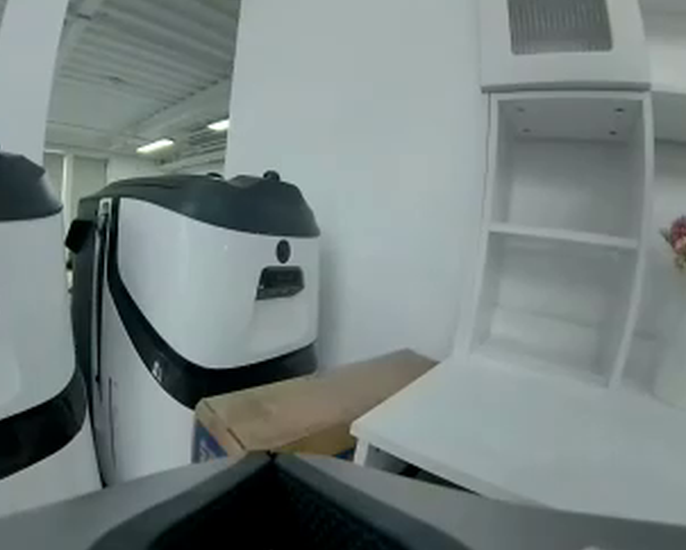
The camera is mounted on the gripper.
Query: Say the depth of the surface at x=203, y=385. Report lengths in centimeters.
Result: 61.5 centimeters
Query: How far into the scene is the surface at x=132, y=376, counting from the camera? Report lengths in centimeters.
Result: 60.2 centimeters
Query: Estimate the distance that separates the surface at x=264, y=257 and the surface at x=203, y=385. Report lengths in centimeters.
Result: 29.1 centimeters
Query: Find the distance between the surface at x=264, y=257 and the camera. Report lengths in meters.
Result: 0.698 meters
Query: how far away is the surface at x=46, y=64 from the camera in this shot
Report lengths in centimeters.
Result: 75.4 centimeters
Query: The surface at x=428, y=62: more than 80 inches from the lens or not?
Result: no
